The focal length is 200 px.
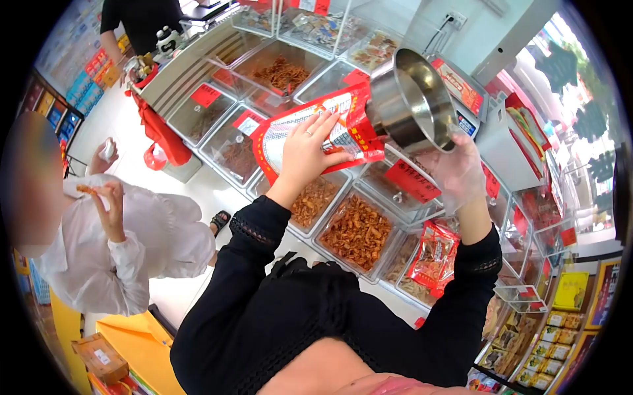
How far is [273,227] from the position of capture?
0.344 metres

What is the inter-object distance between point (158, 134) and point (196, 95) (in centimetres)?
29.2

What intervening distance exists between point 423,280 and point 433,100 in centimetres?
63.5

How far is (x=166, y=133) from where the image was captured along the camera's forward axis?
2.584ft

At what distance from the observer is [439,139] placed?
28.3cm

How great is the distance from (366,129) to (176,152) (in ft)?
3.589

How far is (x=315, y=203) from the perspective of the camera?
886 mm

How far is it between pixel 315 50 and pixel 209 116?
686 mm

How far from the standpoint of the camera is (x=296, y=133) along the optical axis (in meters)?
0.336

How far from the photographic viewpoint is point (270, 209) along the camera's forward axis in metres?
0.334

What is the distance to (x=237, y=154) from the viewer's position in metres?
0.906

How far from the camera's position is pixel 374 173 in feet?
2.665

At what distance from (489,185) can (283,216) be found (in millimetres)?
775

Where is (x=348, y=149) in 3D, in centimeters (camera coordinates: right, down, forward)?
(4.9, -7.4, 33.0)

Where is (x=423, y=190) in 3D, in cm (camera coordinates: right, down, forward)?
(30.7, -1.0, 53.9)

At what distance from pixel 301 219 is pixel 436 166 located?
64.2cm

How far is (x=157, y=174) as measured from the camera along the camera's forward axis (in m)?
0.982

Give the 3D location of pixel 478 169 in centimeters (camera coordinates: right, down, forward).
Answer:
(22.5, -3.4, 22.0)
